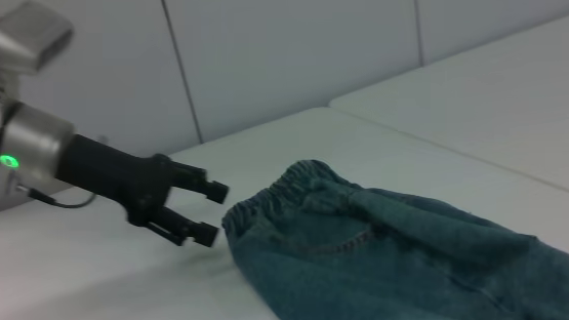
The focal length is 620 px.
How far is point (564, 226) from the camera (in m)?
0.498
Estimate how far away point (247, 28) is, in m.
0.838
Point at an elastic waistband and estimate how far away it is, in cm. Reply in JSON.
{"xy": [285, 195], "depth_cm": 59.2}
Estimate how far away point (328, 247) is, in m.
0.511
